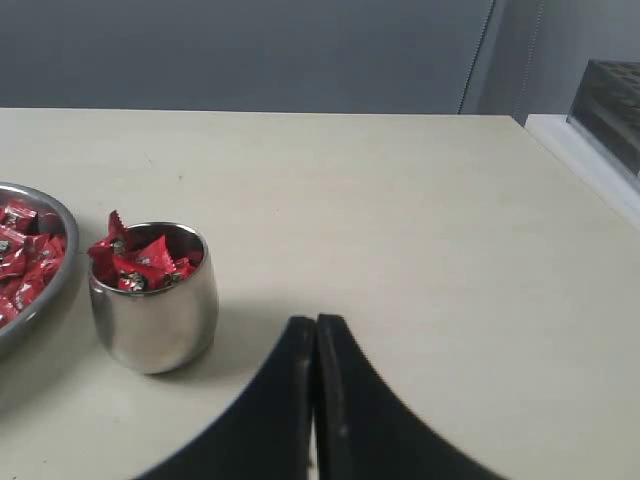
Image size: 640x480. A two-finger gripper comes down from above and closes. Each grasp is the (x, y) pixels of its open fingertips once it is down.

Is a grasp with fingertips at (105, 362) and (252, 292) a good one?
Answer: No

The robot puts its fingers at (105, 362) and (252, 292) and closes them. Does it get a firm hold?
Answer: No

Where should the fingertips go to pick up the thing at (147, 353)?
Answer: [[69, 292], [228, 263]]

